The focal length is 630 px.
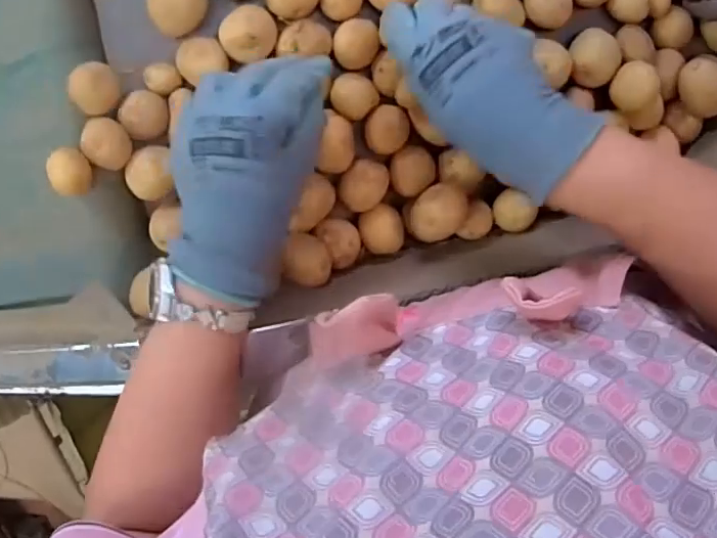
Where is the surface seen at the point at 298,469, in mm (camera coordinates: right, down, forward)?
(-26, 89, 269)

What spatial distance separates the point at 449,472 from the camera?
0.802 ft

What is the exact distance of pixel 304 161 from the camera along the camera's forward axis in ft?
1.336

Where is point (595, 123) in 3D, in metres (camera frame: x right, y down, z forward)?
(0.143, -0.084, 0.349)

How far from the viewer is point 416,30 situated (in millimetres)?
384

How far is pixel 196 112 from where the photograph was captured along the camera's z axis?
1.222 ft

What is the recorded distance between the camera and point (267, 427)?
30.4 centimetres

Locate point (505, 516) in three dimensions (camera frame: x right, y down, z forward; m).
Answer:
(0.055, 0.092, 0.216)

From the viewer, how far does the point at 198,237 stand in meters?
0.373

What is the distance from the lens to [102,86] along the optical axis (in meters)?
0.441

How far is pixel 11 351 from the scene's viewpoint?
47.5 cm

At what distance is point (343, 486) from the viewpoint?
0.253 metres
